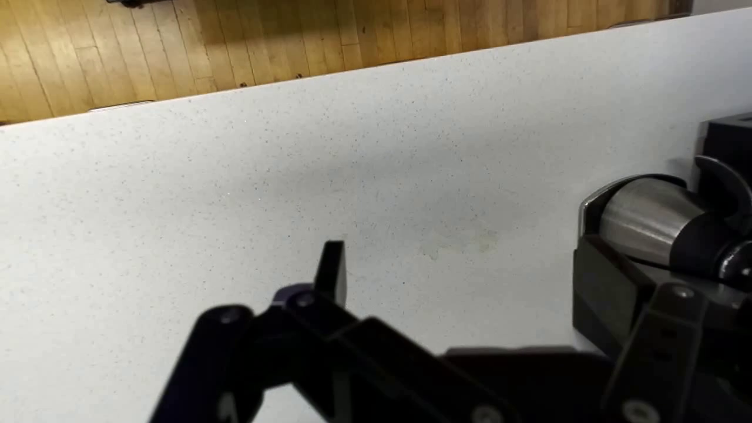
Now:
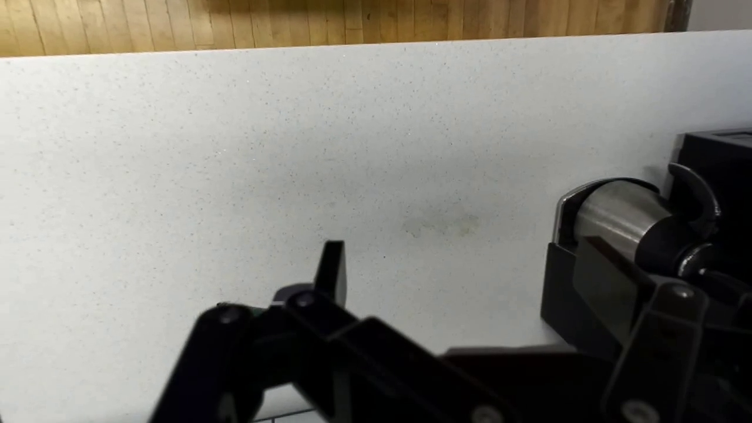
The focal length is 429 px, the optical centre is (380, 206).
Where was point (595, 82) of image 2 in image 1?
[606, 79]
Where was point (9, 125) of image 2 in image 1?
[10, 193]
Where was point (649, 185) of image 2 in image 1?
[675, 179]
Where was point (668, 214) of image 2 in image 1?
[701, 211]
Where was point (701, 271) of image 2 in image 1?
[745, 272]
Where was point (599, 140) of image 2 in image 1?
[617, 138]
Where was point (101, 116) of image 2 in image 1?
[100, 174]
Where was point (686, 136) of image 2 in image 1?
[709, 124]
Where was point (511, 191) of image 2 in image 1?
[529, 201]
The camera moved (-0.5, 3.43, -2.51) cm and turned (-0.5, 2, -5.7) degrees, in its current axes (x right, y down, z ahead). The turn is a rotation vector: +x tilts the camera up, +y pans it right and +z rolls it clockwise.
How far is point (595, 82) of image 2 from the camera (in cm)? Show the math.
Match in image 1: (606, 79)
Lens distortion: small
Without the rotation = (606, 79) rotated by (0.5, -2, 5.7) degrees = (599, 99)
Disparity in y = 99 − 82 = 17 px
Pixels from centre = 99 − 206 = -107 px
Depth = (focal length × move down − pixels from centre × move ahead) ÷ disparity = (429 × 3.43 − (-107) × (-2.51)) ÷ 17 = (1471.47 − 268.57) ÷ 17 = 1202.9 ÷ 17 = 70.8 cm
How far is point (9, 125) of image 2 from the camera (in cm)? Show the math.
Match in image 1: (10, 193)
Lens distortion: small
Without the rotation = (10, 193) rotated by (0.5, -2, 5.7) degrees = (-14, 150)
Disparity in y = 150 − 125 = 25 px
Pixels from centre = 150 − 206 = -56 px
Depth = (focal length × move down − pixels from centre × move ahead) ÷ disparity = (429 × 3.43 − (-56) × (-2.51)) ÷ 25 = (1471.47 − 140.56) ÷ 25 = 1330.91 ÷ 25 = 53.2 cm
